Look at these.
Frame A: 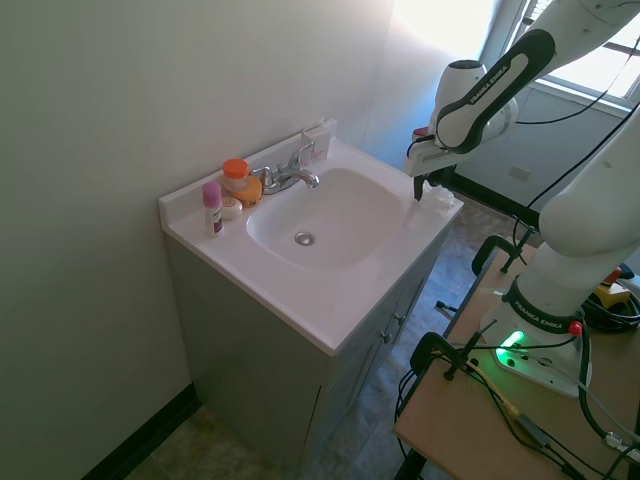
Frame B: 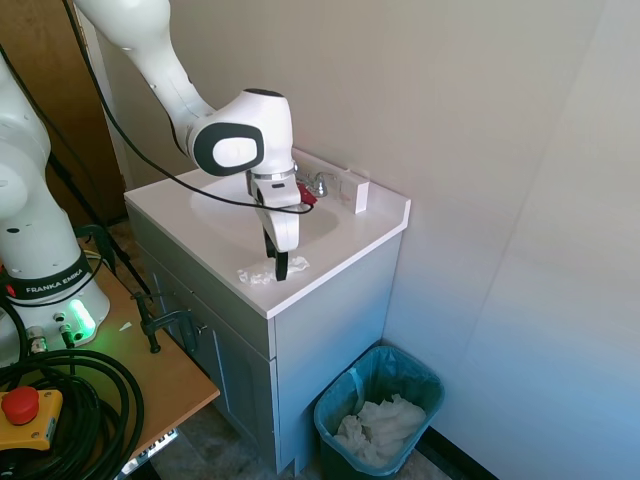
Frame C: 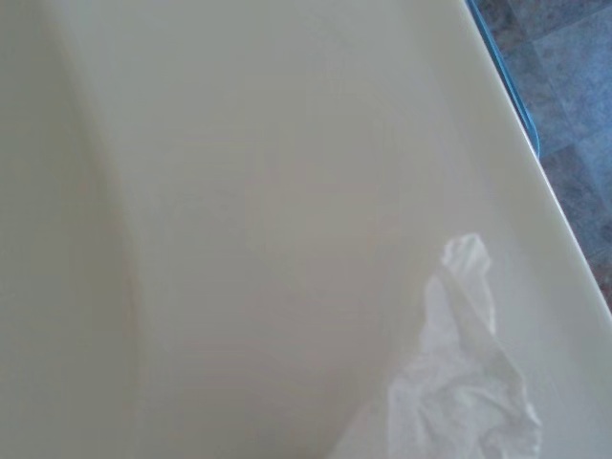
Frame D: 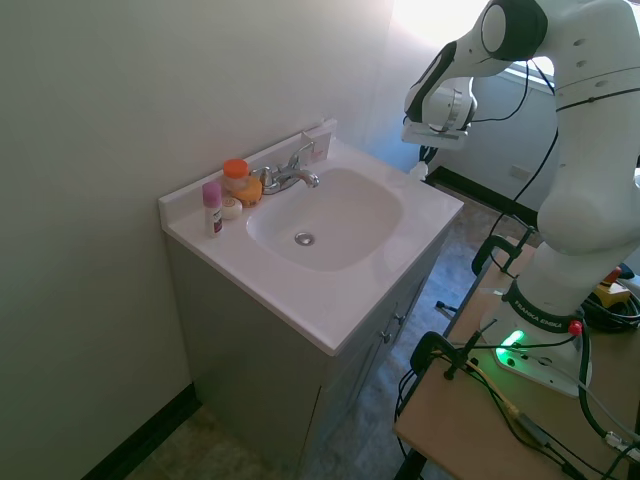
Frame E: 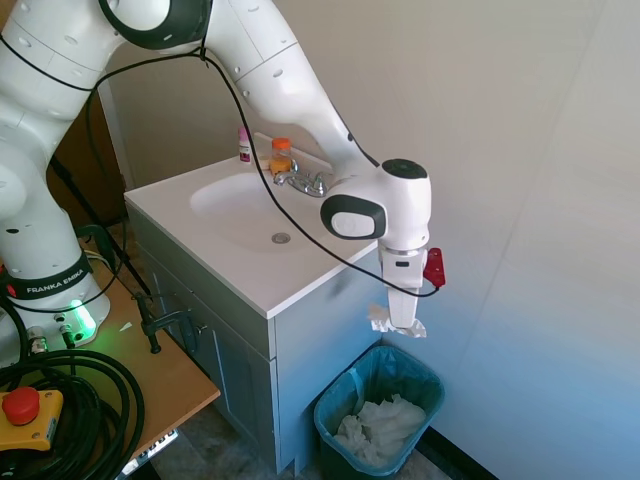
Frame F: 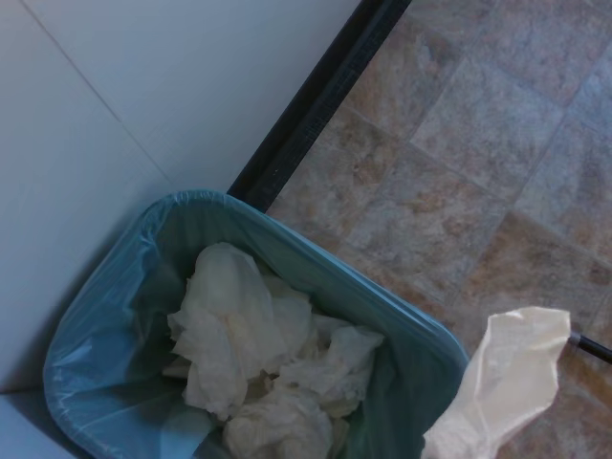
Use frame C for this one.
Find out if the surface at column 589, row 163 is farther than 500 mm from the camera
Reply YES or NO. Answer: YES
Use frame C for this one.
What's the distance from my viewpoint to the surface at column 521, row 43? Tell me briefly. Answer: Looks like 1048 mm.
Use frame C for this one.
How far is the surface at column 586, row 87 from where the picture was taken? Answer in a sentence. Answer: Its depth is about 1063 mm.
